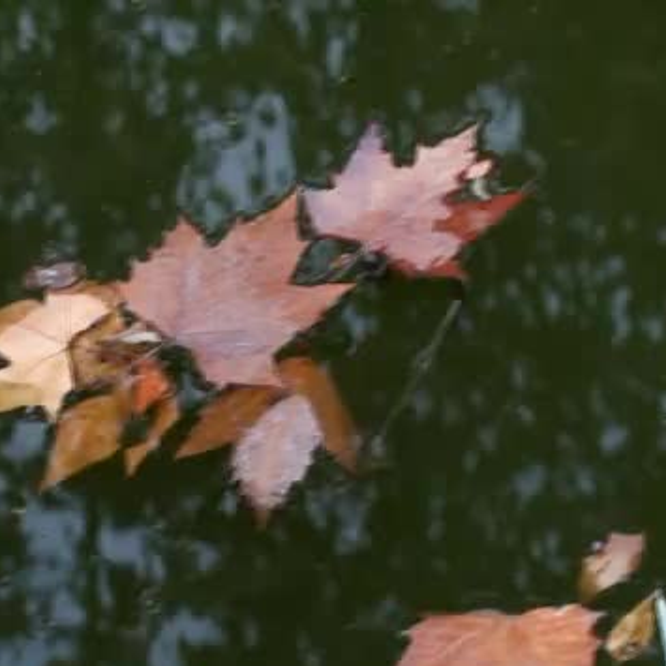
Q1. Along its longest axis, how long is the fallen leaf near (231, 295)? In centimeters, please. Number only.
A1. 16

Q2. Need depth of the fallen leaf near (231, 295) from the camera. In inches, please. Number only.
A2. 62

